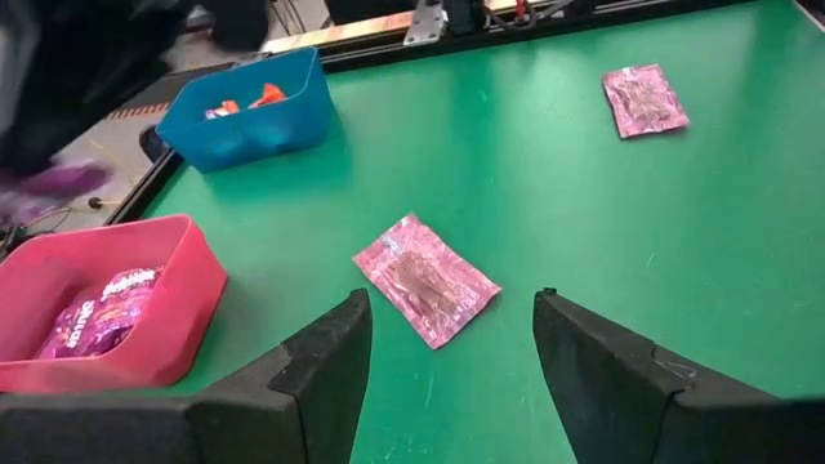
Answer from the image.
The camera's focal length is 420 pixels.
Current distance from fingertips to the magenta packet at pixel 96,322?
About 15.0 in.
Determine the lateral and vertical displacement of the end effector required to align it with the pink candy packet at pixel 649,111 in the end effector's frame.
7.8 in to the right; 1.3 in up.
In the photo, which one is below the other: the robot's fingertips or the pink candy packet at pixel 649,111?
The robot's fingertips.
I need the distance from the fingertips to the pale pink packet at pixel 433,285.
About 7.9 in.
